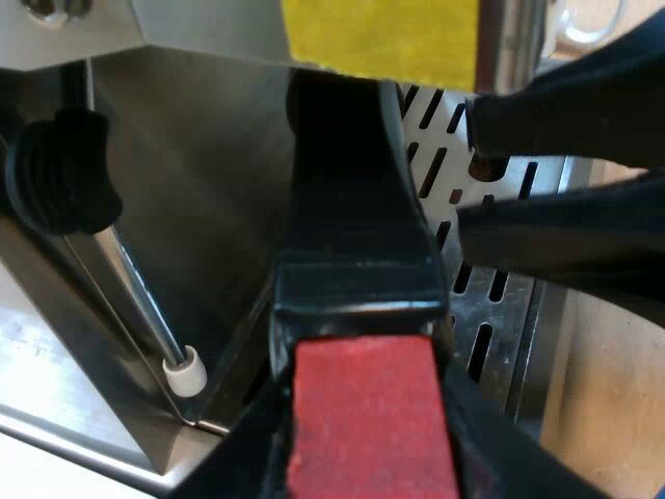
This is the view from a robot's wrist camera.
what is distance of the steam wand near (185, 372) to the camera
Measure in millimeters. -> 212 millimeters
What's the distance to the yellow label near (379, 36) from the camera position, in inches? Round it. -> 3 inches
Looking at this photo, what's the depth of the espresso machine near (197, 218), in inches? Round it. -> 8 inches
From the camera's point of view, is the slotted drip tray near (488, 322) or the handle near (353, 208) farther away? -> the slotted drip tray
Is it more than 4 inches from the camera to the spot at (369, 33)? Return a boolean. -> false
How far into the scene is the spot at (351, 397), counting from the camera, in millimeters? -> 83 millimeters
